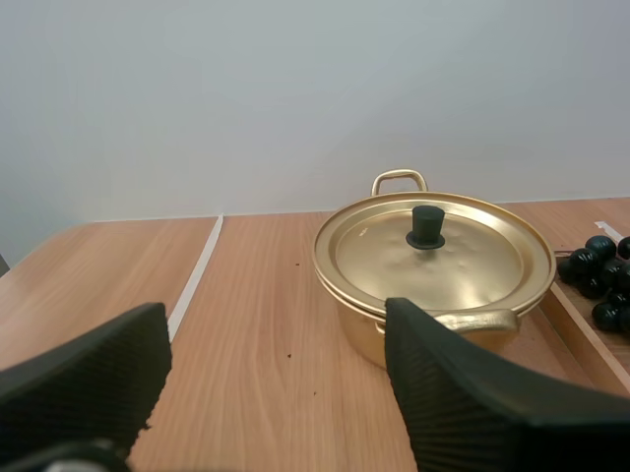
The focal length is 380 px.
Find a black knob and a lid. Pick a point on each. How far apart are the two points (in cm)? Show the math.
Black knob: at (427, 216), depth: about 26.9 cm
Lid: at (445, 251), depth: about 27.2 cm
Offset across the image: about 2.8 cm
Depth offset = 27.2 - 26.9 = 0.3 cm
Distance = sqrt(offset across the image^2 + depth offset^2) = sqrt(2.8^2 + 0.3^2) = 2.8 cm
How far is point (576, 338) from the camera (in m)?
0.275
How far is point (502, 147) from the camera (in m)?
0.457
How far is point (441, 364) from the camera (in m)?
0.076
